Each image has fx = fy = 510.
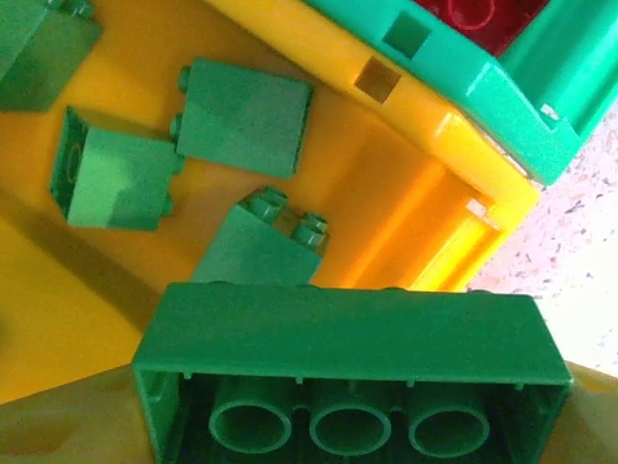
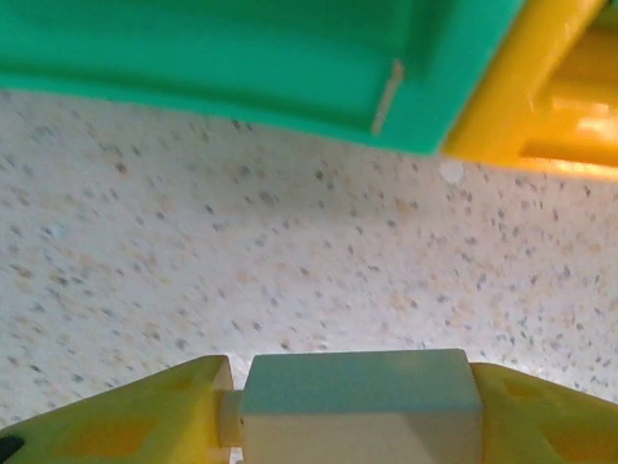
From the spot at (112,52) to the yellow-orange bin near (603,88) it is 0.10 m.
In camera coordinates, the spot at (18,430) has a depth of 0.07 m.
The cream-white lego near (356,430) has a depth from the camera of 0.08 m.
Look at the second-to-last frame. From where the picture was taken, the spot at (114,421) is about 0.07 m away.
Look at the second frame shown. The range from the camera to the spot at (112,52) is 0.10 m.
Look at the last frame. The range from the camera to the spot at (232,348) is 0.16 m.
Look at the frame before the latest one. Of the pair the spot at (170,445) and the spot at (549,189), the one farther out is the spot at (549,189).
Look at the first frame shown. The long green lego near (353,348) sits 0.07 m from the camera.
